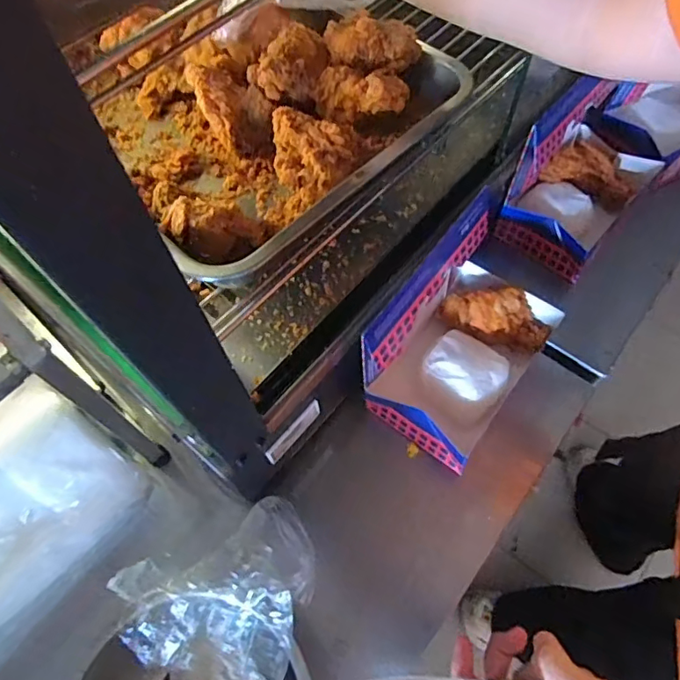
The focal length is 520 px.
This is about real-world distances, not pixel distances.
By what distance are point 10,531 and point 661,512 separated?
4.060ft

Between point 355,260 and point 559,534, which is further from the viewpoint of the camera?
point 559,534

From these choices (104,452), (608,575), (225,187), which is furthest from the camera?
(608,575)

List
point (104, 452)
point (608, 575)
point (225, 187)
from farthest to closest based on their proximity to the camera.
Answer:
point (608, 575), point (104, 452), point (225, 187)

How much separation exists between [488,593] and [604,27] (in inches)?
43.84

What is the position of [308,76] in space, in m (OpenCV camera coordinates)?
(-0.027, -0.227, 0.441)

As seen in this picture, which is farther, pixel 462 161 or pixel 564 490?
pixel 564 490

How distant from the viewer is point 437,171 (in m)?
0.501

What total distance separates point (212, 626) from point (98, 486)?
0.164m

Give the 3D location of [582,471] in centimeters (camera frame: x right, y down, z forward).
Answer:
(57.0, 30.6, 123.3)

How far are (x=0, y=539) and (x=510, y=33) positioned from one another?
1.785 ft

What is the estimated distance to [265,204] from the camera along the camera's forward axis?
417 mm

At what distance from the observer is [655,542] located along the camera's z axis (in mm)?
1148

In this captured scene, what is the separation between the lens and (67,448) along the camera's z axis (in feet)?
1.505

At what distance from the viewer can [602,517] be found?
1199mm

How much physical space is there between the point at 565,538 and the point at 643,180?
2.878 feet

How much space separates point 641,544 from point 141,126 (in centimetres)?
126.2

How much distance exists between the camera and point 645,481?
1.189m

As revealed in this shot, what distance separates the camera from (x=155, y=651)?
0.378 meters

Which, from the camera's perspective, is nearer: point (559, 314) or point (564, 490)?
point (559, 314)

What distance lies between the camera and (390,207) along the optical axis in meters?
0.483

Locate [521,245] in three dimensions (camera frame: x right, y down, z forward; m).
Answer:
(0.209, -0.109, 0.593)

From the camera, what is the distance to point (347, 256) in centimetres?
46.1
